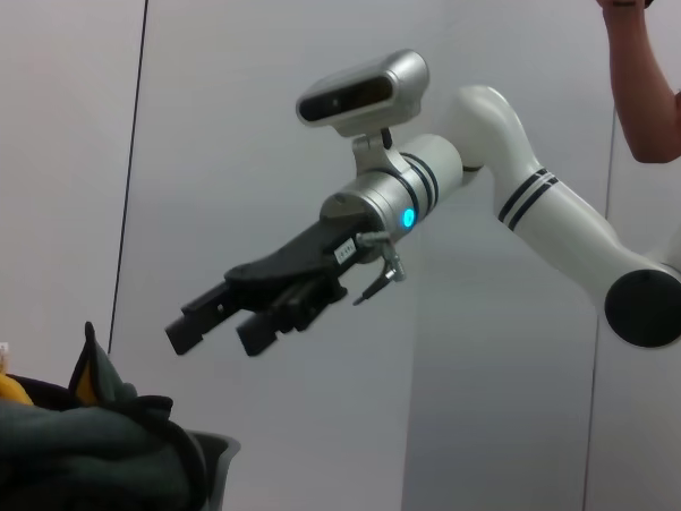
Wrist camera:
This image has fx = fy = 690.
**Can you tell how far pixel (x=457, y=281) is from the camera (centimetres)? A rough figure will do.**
139 cm from the camera.

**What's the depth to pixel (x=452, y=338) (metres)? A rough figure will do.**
It's 1.38 m away.

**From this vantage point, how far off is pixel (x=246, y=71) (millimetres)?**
Close to 905 mm.

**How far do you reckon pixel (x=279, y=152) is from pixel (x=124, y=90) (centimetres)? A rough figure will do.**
Straight line: 21 cm.

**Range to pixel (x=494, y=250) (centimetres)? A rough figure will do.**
Roughly 139 cm.

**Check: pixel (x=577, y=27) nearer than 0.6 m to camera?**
No.

